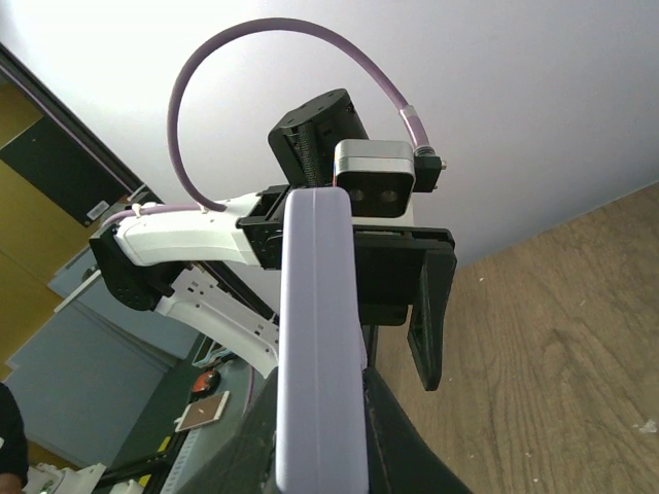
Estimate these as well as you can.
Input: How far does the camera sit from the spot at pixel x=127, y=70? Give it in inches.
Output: 26.9 inches
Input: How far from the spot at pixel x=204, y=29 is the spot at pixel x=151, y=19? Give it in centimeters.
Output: 8.6 centimeters
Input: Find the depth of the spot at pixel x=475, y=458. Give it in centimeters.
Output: 45.5 centimeters
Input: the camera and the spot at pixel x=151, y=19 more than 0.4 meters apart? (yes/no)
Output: yes
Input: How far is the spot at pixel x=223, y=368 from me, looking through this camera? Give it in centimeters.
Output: 102.2 centimeters
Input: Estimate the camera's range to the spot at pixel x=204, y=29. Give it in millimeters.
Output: 623 millimeters
